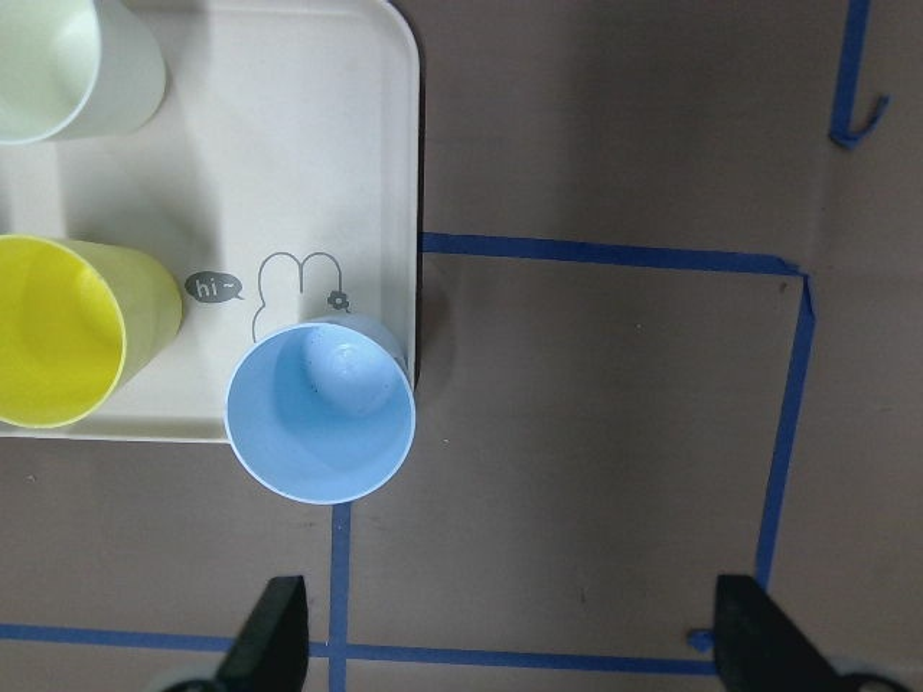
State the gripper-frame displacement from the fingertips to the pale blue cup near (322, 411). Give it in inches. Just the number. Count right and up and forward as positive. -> [-3.4, 0.2, 7.3]
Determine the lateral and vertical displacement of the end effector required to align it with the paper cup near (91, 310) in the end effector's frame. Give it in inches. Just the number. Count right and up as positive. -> [-7.8, 2.2]
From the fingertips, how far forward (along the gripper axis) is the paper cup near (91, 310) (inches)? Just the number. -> 6.9
